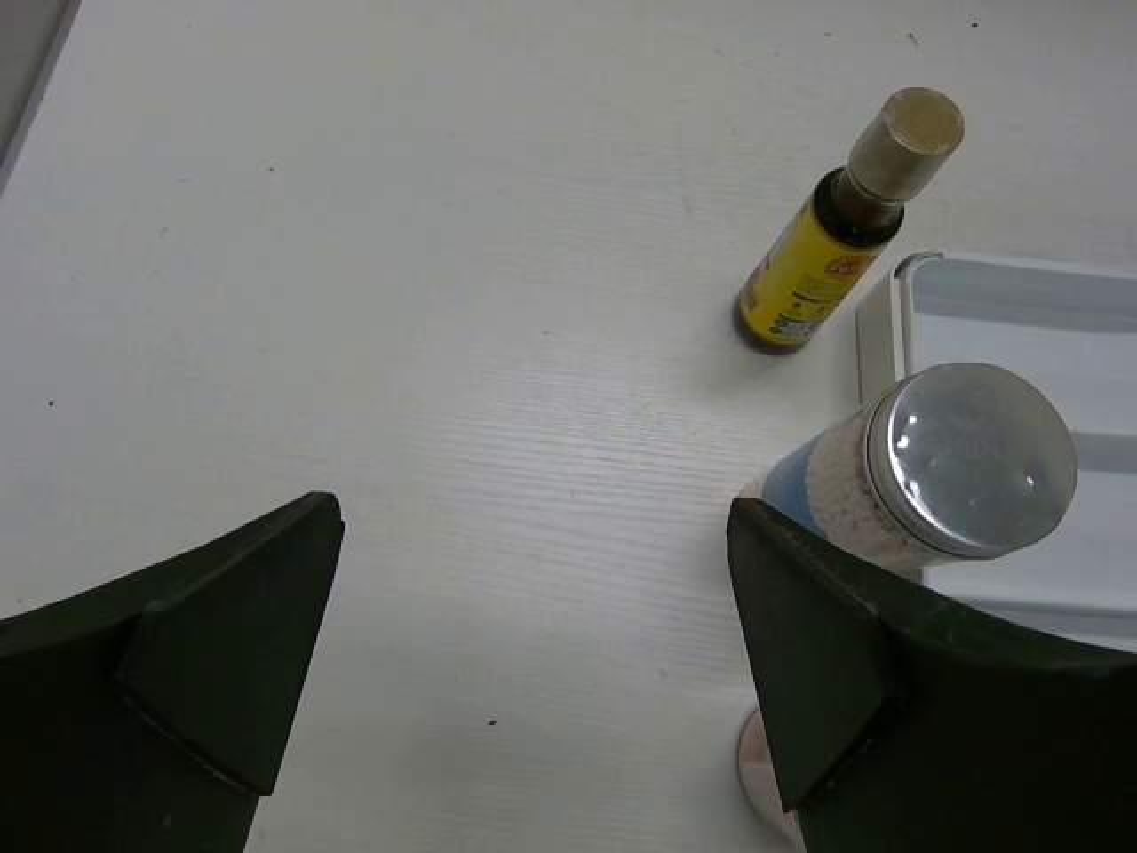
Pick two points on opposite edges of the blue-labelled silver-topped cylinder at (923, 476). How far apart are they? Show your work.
True size ≈ 5.1 cm
Opposite edges: (875, 402), (977, 558)
Size in pixels = √((977 − 875)² + (558 − 402)²) = 186 px
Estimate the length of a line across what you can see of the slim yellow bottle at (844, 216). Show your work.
True size ≈ 3.4 cm
Opposite edges: (813, 193), (883, 245)
Size in pixels = √((883 − 813)² + (245 − 193)²) = 87 px
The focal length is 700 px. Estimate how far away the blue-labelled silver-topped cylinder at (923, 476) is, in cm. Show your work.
Depth = focal length × true size / size in pixels = 700 × 5.1 / 186 = 19.2 cm
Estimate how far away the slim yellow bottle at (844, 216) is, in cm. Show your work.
Depth = focal length × true size / size in pixels = 700 × 3.4 / 87 = 27.4 cm
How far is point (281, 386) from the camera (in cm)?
34.8
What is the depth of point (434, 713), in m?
0.31
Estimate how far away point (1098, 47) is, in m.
0.43
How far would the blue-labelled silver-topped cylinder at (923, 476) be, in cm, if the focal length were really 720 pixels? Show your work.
Depth = focal length × true size / size in pixels = 720 × 5.1 / 186 = 19.7 cm
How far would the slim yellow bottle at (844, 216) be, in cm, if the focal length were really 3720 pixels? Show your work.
Depth = focal length × true size / size in pixels = 3720 × 3.4 / 87 = 145.4 cm
